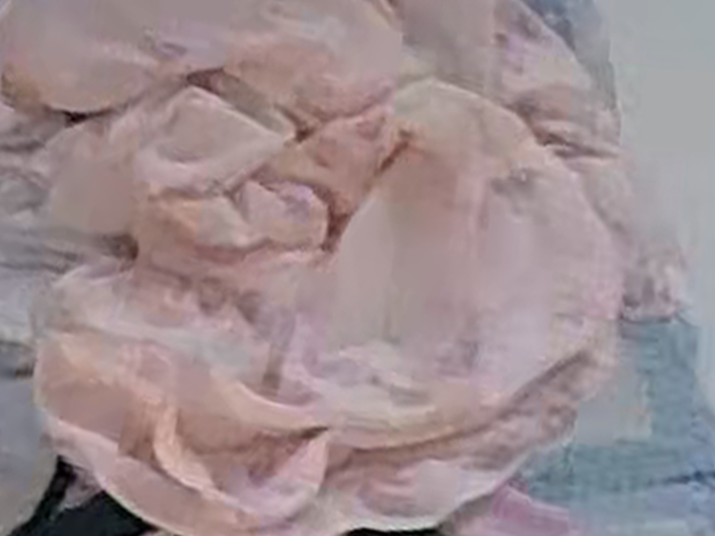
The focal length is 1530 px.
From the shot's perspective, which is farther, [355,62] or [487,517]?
[355,62]

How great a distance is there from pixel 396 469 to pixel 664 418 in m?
0.172

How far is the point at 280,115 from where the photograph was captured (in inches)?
40.77

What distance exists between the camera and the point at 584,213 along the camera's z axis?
3.370ft

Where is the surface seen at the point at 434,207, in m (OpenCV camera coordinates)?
(0.049, -0.039, 0.986)

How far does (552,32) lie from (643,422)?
32.4 cm

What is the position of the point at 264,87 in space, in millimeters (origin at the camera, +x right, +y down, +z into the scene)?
(-63, -123, 1044)

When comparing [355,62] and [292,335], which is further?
[355,62]

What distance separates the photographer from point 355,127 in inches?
39.98

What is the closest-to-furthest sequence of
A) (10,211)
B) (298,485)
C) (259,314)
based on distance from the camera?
(298,485) → (259,314) → (10,211)

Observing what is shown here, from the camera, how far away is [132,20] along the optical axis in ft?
3.606

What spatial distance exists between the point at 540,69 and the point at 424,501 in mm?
346

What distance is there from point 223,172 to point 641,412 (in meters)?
0.308

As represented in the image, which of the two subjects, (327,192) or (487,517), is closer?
(487,517)

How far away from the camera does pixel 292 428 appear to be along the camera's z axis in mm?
890

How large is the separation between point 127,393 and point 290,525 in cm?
12.1

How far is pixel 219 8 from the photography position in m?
1.082

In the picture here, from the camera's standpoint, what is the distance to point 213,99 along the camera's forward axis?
1041 millimetres

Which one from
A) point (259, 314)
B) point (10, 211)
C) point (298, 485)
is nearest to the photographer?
point (298, 485)

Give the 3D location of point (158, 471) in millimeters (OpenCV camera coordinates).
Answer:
(-109, 111, 850)

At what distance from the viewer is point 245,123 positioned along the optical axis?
1.030m

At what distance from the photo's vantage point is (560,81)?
42.92 inches

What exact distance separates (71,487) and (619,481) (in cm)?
32.0
